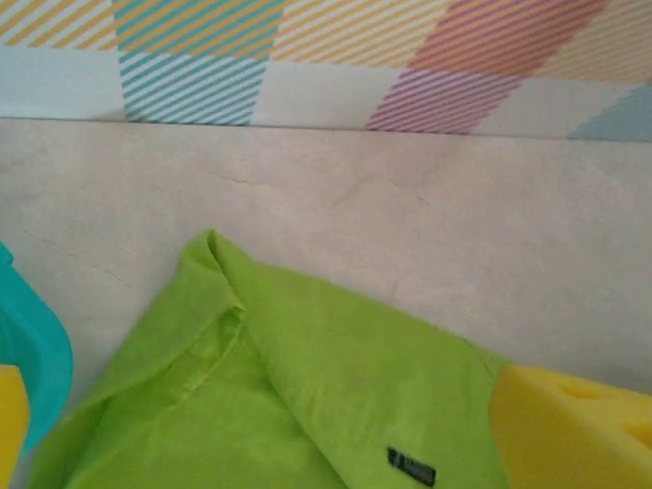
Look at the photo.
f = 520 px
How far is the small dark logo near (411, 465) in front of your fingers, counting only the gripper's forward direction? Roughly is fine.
13 centimetres

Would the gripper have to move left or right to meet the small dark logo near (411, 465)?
right

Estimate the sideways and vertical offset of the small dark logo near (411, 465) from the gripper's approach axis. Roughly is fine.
9 centimetres right / 20 centimetres down

